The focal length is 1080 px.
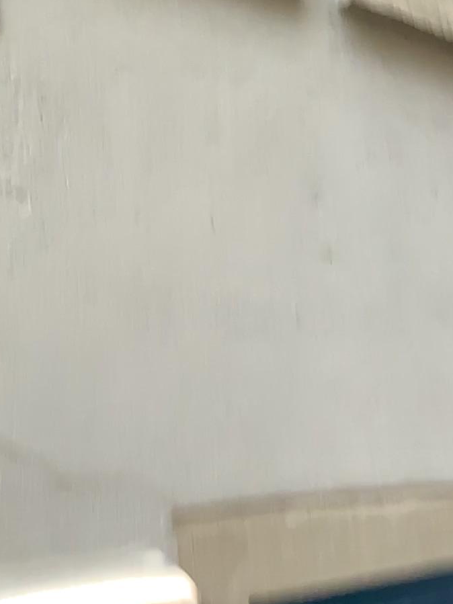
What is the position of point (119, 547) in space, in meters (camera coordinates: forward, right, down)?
(1.32, -0.13, 0.30)

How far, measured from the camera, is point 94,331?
1.38 meters

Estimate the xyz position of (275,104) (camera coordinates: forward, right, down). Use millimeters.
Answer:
(1793, 81, -327)

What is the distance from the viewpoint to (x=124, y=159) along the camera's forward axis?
1.50 meters

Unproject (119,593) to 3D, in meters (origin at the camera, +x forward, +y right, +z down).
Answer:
(1.22, -0.12, 0.33)

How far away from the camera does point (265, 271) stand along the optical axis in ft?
5.47

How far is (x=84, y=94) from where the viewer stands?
4.82ft

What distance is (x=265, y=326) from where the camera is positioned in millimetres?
1636

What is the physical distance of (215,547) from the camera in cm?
144

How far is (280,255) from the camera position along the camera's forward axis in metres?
1.71

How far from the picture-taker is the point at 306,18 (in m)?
1.91

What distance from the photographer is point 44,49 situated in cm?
143
